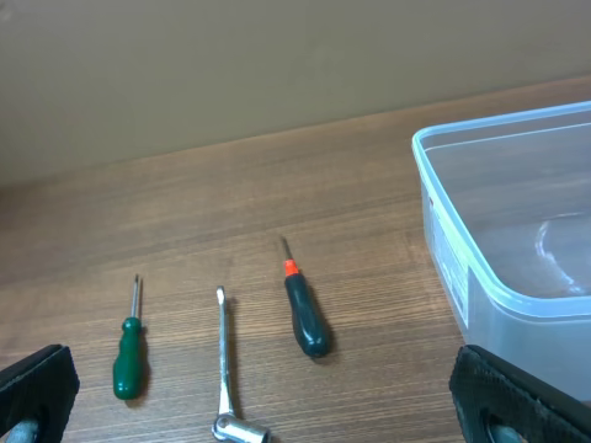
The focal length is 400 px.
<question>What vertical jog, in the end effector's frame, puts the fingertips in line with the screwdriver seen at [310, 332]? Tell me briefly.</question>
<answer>The gripper should go 11.8 cm down.</answer>
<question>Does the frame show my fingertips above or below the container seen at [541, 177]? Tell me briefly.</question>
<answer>In the frame, the fingertips are below the container seen at [541, 177].</answer>
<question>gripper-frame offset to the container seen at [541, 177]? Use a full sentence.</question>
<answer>Move the gripper 21.7 cm right, 3.4 cm down and 22.7 cm forward.</answer>
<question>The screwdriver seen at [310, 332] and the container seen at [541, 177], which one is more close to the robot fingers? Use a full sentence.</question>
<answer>Weighing the screwdriver seen at [310, 332] against the container, the one closer to the hand is the screwdriver.</answer>
